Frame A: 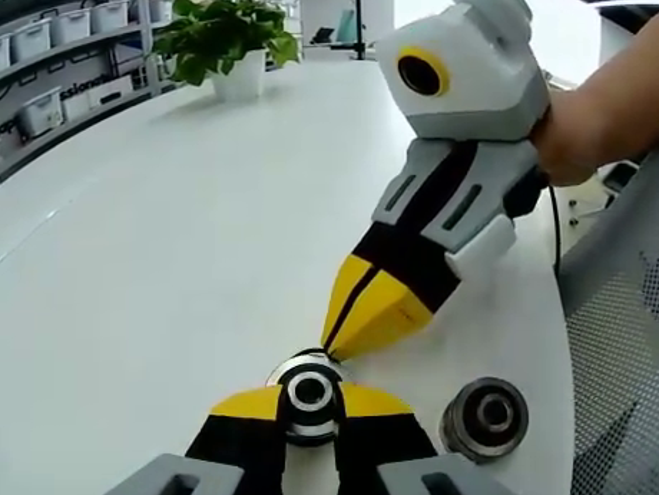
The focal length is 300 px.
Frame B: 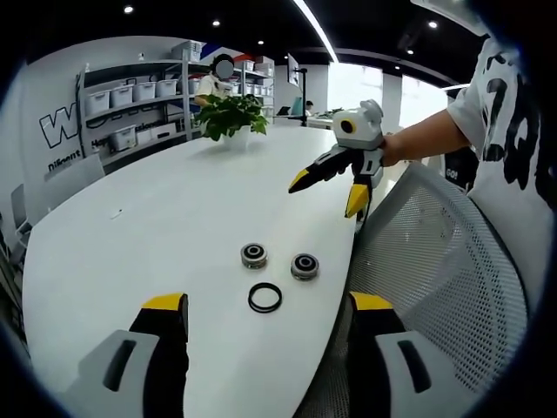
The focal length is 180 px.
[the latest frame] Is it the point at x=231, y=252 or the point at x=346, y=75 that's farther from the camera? I'd go with the point at x=346, y=75.
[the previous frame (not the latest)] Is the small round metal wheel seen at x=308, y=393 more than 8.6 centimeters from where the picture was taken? Yes
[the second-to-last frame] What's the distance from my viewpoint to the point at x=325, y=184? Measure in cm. The point at x=325, y=184 sits about 30.4 centimeters away.
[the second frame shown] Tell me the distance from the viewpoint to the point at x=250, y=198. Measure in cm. The depth is 46.7 centimeters.
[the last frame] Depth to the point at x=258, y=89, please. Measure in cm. Somewhere near 345.4 centimeters.
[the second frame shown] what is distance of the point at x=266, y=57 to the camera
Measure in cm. I'd estimate 351.5 centimeters.
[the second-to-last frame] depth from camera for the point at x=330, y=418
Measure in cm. Roughly 11.3 centimeters from the viewpoint.
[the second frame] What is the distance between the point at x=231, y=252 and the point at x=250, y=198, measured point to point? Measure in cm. Roughly 19.4 centimeters.
